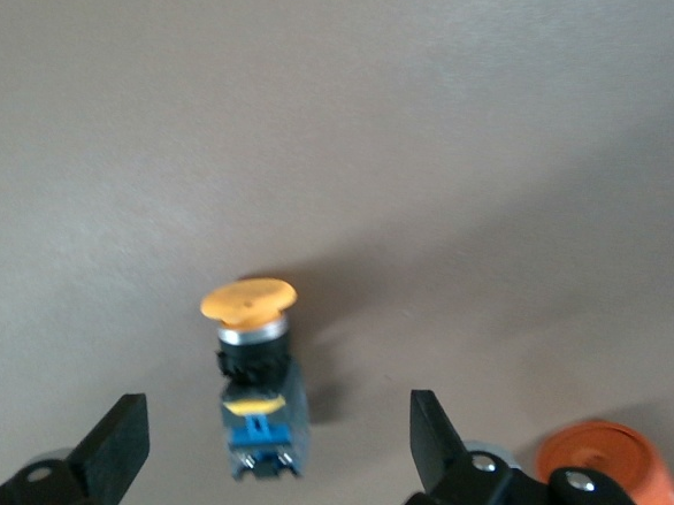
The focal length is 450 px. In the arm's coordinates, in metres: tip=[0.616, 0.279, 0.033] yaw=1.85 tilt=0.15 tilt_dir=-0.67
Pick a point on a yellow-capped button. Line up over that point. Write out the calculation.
Yellow-capped button: pixel (245, 304)
Where the gripper would land: (290, 377)
Error right in the picture ~ -0.018 m
Error up in the picture ~ 0.031 m
Picture right, in the arm's axes = (cos(yaw), sin(yaw)) = (cos(1.85), sin(1.85)) = (-0.276, 0.961)
Picture up, in the arm's axes = (-sin(yaw), cos(yaw)) = (-0.961, -0.276)
Move = error right * picture right + error up * picture up = -0.018 * (-0.276, 0.961) + 0.031 * (-0.961, -0.276) = (-0.025, -0.026) m
Target = tip + move = (0.616, 0.279) + (-0.025, -0.026) = (0.591, 0.253) m
Distance to move = sqrt((-0.025)**2 + (-0.026)**2) = 0.036 m
Lined up before the move (within 0.02 m)? 0.036 >= 0.02, so no
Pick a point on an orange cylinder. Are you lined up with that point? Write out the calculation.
Orange cylinder: pixel (611, 448)
Where the gripper would land: (290, 377)
Error right in the picture ~ 0.131 m
Error up in the picture ~ -0.031 m
Picture right, in the arm's axes = (cos(yaw), sin(yaw)) = (cos(1.85), sin(1.85)) = (-0.276, 0.961)
Picture up, in the arm's axes = (-sin(yaw), cos(yaw)) = (-0.961, -0.276)
Move = error right * picture right + error up * picture up = 0.131 * (-0.276, 0.961) + (-0.031) * (-0.961, -0.276) = (-0.006, 0.134) m
Target = tip + move = (0.616, 0.279) + (-0.006, 0.134) = (0.610, 0.413) m
Distance to move = sqrt((-0.006)**2 + 0.134**2) = 0.134 m
Lined up (within 0.02 m)? 0.134 >= 0.02, so no
